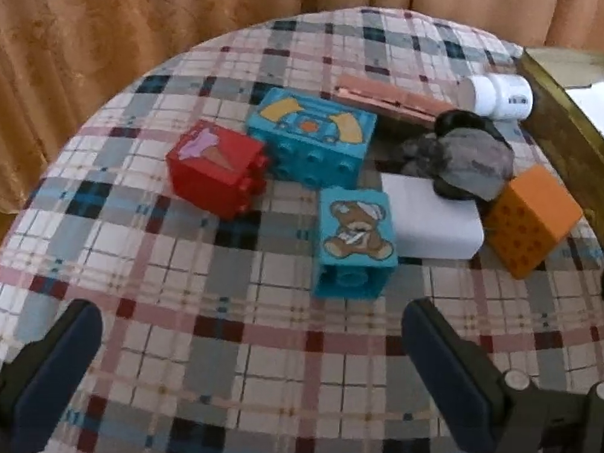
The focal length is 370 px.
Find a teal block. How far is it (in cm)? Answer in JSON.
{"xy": [356, 258], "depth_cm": 13.6}
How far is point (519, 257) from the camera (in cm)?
15.0
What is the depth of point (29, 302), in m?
0.147
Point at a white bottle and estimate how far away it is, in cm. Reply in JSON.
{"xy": [501, 96], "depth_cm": 21.2}
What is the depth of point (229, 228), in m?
0.182
